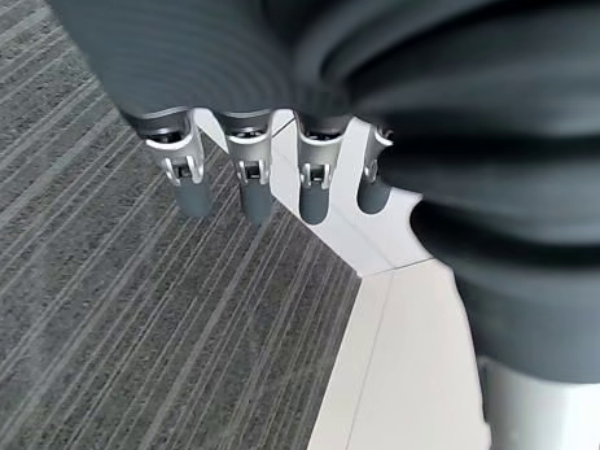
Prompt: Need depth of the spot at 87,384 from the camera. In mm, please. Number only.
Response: 507

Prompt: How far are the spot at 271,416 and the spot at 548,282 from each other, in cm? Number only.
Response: 67.8

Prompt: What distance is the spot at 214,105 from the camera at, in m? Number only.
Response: 0.085

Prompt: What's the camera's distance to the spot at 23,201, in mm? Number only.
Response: 528

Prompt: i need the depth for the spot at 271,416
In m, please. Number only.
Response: 0.649

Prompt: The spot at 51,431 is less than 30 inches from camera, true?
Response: yes

